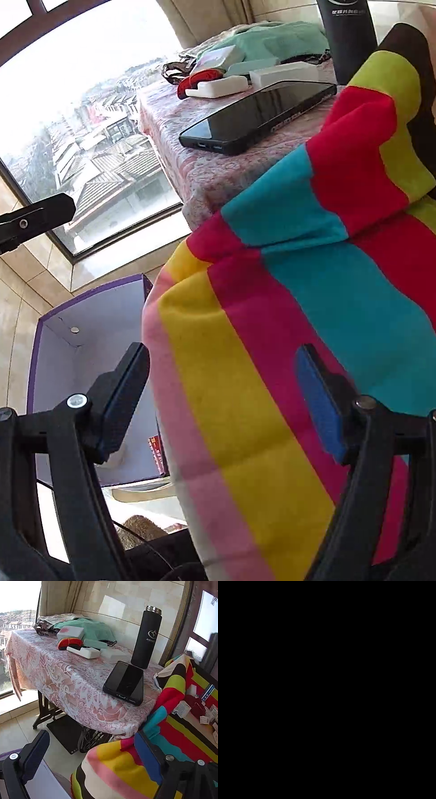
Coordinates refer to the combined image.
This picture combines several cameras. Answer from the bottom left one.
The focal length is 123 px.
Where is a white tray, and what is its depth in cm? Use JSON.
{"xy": [83, 651], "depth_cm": 30.7}
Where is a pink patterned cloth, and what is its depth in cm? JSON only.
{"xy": [57, 672], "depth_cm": 28.3}
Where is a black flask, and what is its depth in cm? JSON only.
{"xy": [146, 637], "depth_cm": 31.5}
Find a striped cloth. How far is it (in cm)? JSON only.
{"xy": [133, 770], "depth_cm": 17.4}
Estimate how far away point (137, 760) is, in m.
0.19
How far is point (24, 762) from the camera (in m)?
0.07
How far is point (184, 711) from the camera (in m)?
0.31
